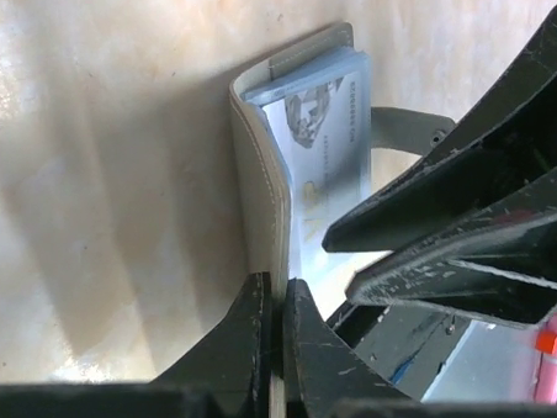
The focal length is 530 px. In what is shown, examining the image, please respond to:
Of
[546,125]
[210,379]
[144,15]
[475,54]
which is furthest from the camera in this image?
[475,54]

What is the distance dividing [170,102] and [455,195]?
0.112 metres

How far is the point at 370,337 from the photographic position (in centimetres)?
32.3

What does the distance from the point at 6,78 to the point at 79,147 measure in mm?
26

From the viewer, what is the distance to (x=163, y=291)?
18.0 centimetres

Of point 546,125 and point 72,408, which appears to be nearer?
point 72,408

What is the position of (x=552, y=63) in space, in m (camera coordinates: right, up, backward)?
(0.094, 0.050, -0.184)

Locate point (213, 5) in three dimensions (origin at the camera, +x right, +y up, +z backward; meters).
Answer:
(-0.021, 0.066, -0.173)

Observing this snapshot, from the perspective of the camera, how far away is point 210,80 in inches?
7.02

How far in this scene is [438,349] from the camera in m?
0.419

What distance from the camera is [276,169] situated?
0.145m

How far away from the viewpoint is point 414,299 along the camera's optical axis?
191 millimetres

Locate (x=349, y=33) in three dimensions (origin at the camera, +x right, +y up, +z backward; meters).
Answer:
(0.031, 0.077, -0.237)

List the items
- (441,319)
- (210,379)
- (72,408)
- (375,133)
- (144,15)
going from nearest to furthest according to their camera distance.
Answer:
(72,408), (210,379), (144,15), (375,133), (441,319)

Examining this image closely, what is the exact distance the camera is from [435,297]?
19.4cm

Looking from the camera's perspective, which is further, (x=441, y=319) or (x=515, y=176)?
(x=441, y=319)

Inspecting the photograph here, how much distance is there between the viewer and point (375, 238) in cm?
20.6

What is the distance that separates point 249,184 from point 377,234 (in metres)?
0.058

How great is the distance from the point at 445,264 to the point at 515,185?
5.6 cm

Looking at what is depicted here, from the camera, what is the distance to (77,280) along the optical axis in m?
0.152

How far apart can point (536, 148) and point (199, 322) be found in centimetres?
14.3

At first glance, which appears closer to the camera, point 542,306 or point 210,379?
point 210,379

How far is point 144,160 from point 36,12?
5.1 cm
